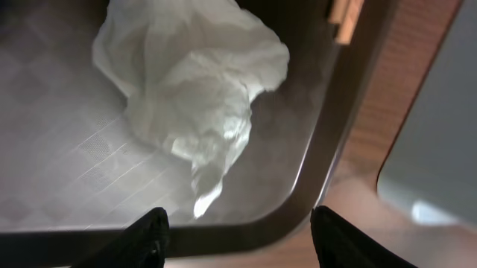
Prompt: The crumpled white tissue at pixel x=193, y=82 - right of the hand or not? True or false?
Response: false

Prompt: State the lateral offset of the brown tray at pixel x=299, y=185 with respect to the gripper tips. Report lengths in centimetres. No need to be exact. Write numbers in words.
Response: four centimetres right

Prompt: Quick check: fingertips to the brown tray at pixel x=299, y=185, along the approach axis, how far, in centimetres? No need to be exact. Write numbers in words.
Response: six centimetres

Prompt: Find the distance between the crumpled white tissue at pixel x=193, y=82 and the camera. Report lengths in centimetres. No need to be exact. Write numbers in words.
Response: nine centimetres

